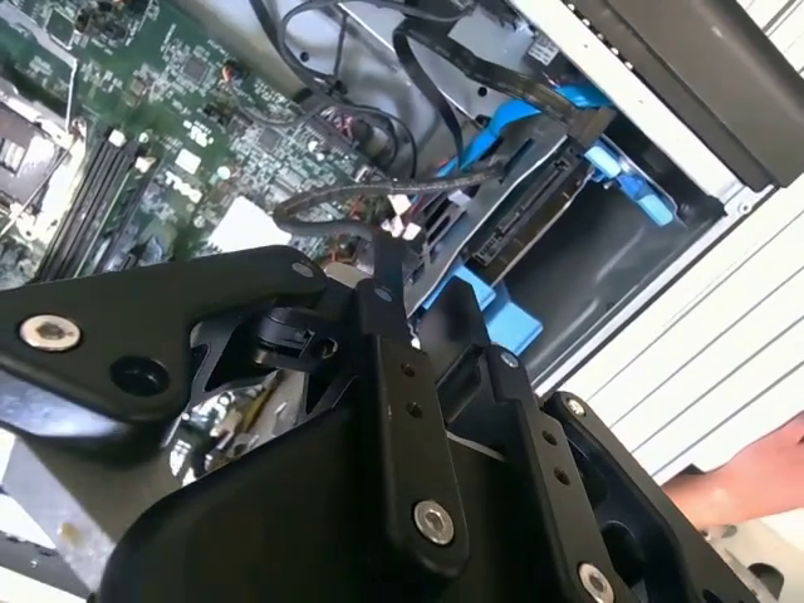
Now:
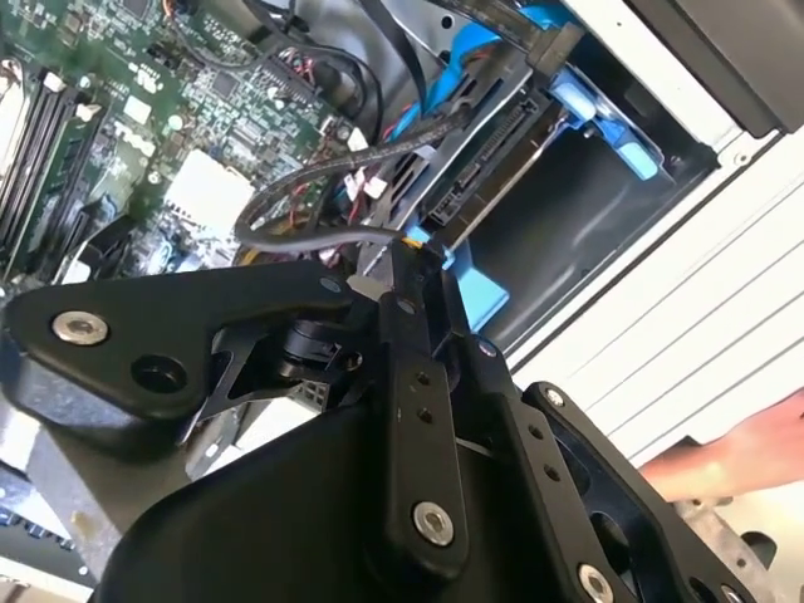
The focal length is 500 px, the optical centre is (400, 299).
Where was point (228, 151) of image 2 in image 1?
[269, 198]
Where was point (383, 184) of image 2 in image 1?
[417, 228]
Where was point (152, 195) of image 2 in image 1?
[196, 238]
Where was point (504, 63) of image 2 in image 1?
[534, 126]
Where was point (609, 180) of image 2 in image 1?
[627, 225]
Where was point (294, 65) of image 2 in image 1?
[334, 122]
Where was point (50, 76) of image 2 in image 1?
[115, 132]
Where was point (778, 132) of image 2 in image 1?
[773, 186]
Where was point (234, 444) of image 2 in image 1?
hidden
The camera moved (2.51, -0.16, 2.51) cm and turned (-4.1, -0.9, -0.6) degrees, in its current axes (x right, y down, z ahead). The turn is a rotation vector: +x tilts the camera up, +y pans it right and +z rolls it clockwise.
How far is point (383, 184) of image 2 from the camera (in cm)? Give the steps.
In image 1: (417, 228)
Lens distortion: small
Corrected for the turn = (417, 228) rotated by (4.1, 0.9, 0.6) degrees = (426, 191)
Disparity in x = 426 - 383 = 43 px
Pixels from centre = 426 - 400 = 26 px
Depth = (focal length · move right - pixels from centre · move ahead) / disparity = (500 · 2.51 - 26 · 2.51) / 43 = (1255 - 65.26) / 43 = 1189.74 / 43 = 27.7 cm
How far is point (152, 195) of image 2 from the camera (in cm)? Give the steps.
In image 1: (196, 238)
Lens distortion: small
Corrected for the turn = (196, 238) rotated by (4.1, 0.9, 0.6) degrees = (204, 200)
Disparity in x = 204 - 152 = 52 px
Pixels from centre = 204 - 400 = -196 px
Depth = (focal length · move right - pixels from centre · move ahead) / disparity = (500 · 2.51 - (-196) · 2.51) / 52 = (1255 - (-491.96)) / 52 = 1746.96 / 52 = 33.6 cm
